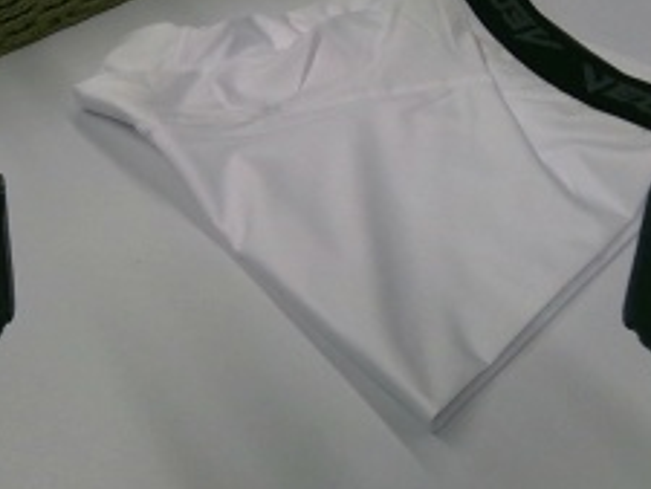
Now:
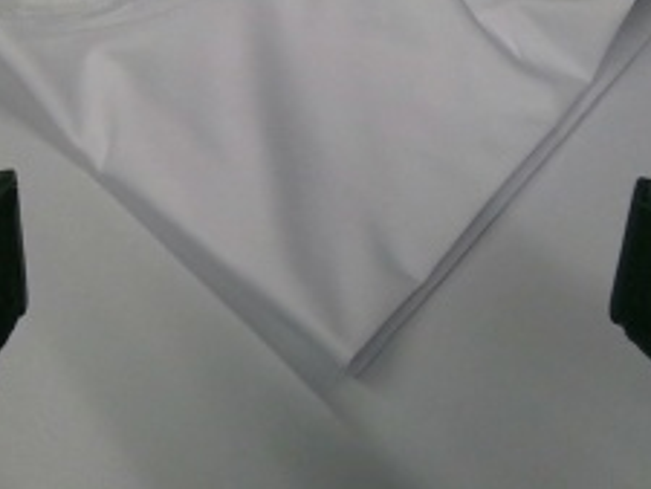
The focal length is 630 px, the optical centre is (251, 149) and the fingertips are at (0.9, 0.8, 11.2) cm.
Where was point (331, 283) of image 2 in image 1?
[418, 357]
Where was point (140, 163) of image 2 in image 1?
[269, 248]
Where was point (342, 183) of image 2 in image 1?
[428, 280]
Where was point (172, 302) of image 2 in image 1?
[289, 360]
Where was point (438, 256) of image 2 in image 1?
[503, 344]
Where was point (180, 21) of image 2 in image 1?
[302, 138]
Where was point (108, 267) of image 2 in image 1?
[241, 327]
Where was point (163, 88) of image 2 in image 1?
[288, 190]
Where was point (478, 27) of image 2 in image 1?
[541, 165]
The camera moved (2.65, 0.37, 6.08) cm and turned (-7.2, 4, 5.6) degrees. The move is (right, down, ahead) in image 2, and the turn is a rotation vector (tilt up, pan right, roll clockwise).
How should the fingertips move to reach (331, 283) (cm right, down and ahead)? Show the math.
Same point in image 1: (418, 357)
Lens distortion: small
With the camera's turn undone = (418, 357) rotated by (7.2, -4, -5.6) degrees = (382, 256)
Disparity in x = 382 - 331 = 51 px
Pixels from centre = 382 - 251 = 131 px
Depth = (focal length * move right - pixels from centre * move ahead) / disparity = (630 * 2.65 - 131 * 6.08) / 51 = (1669.5 - 796.48) / 51 = 873.02 / 51 = 17.1 cm
Right of the camera = (x - centre x) * depth / focal length = (331 - 251) * 17.1 / 630 = 2.2 cm
Down from the camera = (y - centre y) * depth / focal length = (283 - 149) * 17.1 / 630 = 3.6 cm
From the fingertips = (right, down, depth) - fingertips = (2.2, 3.6, 17.1) - (0.9, 0.8, 11.2) = (1.3, 2.8, 5.9) cm
Would the fingertips close on that exact spot? no
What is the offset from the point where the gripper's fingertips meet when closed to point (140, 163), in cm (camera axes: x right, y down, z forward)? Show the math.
Same point in image 1: (269, 248)
Lens distortion: small
With the camera's turn undone = (269, 248) rotated by (7.2, -4, -5.6) degrees = (231, 168)
Disparity in x = 231 - 140 = 91 px
Pixels from centre = 231 - 251 = -20 px
Depth = (focal length * move right - pixels from centre * move ahead) / disparity = (630 * 2.65 - (-20) * 6.08) / 91 = (1669.5 - (-121.6)) / 91 = 1791.1 / 91 = 19.7 cm
Right of the camera = (x - centre x) * depth / focal length = (140 - 251) * 19.7 / 630 = -3.5 cm
Down from the camera = (y - centre y) * depth / focal length = (163 - 149) * 19.7 / 630 = 0.4 cm
From the fingertips = (right, down, depth) - fingertips = (-3.5, 0.4, 19.7) - (0.9, 0.8, 11.2) = (-4.4, -0.4, 8.5) cm
Would the fingertips close on that exact spot? no
